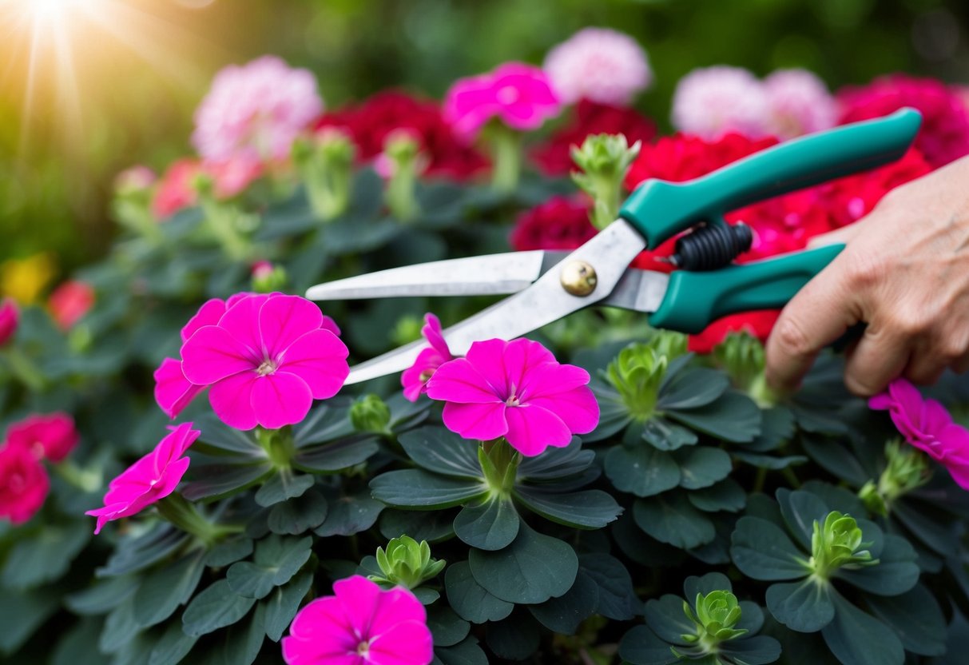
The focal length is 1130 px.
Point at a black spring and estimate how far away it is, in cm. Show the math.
Location: (711, 246)
Edge pixels: (669, 259), (753, 233)
Size in the image = √((753 − 669)² + (259 − 233)²) = 88 px
Real size ≈ 2.9 cm
Depth = focal length × real size ÷ size in the image = 1130 × 2.9 ÷ 88 = 37.2 cm
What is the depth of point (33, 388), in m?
0.525
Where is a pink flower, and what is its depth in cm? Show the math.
Location: (514, 396)
Edge pixels: (427, 382), (598, 411)
Size in the image = √((598 − 427)² + (411 − 382)²) = 173 px
Real size ≈ 4.8 cm
Depth = focal length × real size ÷ size in the image = 1130 × 4.8 ÷ 173 = 31.4 cm
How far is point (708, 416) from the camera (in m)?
0.366
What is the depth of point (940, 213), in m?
0.368
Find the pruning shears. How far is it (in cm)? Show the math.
Location: (636, 235)
Edge pixels: (350, 375), (907, 147)
Size in the image = √((907 − 350)² + (375 − 147)²) = 602 px
Real size ≈ 19.9 cm
Depth = focal length × real size ÷ size in the image = 1130 × 19.9 ÷ 602 = 37.4 cm
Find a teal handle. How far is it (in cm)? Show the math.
Location: (768, 176)
Edge pixels: (625, 219), (919, 123)
Size in the image = √((919 − 625)² + (219 − 123)²) = 309 px
Real size ≈ 10.4 cm
Depth = focal length × real size ÷ size in the image = 1130 × 10.4 ÷ 309 = 38.0 cm
